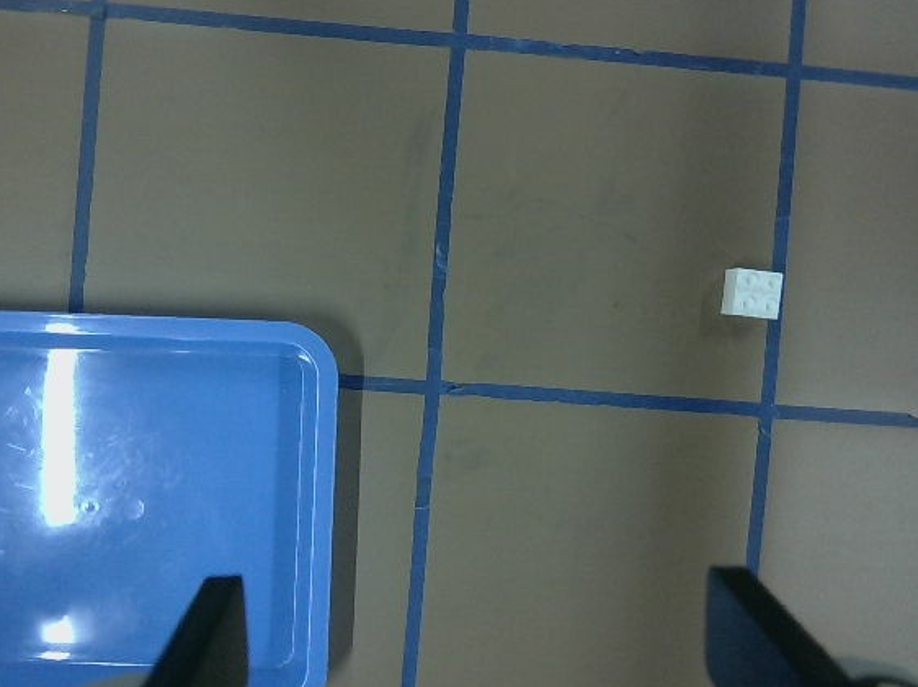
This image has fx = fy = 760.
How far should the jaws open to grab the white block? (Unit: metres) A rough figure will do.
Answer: 0.04 m.
